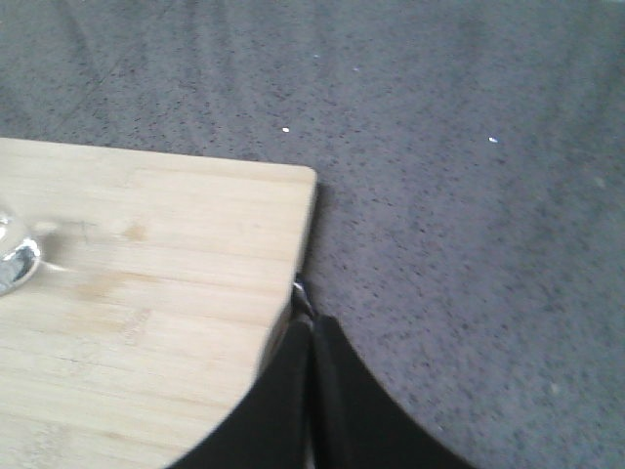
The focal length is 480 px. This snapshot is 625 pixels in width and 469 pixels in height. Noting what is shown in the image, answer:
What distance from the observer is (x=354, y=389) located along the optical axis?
8.2 cm

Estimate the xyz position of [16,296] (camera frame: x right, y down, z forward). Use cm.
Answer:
(-15.6, 3.7, 25.1)

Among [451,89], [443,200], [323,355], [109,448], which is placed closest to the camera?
[323,355]

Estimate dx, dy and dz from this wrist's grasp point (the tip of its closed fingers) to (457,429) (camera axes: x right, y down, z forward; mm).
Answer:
(63, 60, 100)

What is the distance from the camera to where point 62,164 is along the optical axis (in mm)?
319

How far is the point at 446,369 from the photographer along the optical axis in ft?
0.77

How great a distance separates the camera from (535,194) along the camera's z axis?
31.5 centimetres

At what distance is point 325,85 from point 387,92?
5.3cm

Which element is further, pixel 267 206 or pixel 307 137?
pixel 307 137

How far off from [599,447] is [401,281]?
116 millimetres

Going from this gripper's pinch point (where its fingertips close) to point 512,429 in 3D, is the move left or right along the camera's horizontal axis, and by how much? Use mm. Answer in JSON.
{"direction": "right", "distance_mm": 87}

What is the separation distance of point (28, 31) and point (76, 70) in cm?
10.9

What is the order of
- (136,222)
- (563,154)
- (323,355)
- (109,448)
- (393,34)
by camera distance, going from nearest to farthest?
(323,355) → (109,448) → (136,222) → (563,154) → (393,34)

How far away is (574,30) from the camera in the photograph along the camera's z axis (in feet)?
1.50

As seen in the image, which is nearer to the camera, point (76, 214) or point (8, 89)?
point (76, 214)

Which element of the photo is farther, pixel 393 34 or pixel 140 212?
pixel 393 34

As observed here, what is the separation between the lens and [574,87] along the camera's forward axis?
39.6cm

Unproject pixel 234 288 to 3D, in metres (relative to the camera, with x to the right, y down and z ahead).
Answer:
(-0.042, 0.034, 0.249)

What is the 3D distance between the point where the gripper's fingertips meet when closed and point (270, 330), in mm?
119

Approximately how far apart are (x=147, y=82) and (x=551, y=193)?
33.3 cm

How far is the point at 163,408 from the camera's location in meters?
0.21

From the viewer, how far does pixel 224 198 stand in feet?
0.96

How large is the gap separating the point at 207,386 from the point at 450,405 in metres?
0.11

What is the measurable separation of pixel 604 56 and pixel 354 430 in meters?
0.47

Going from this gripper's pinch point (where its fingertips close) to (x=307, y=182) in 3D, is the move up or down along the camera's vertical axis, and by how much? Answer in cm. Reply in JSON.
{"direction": "up", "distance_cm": 5.8}

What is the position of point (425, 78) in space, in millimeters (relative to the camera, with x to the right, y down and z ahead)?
(94, -125, 412)

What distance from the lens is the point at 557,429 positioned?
21.6cm
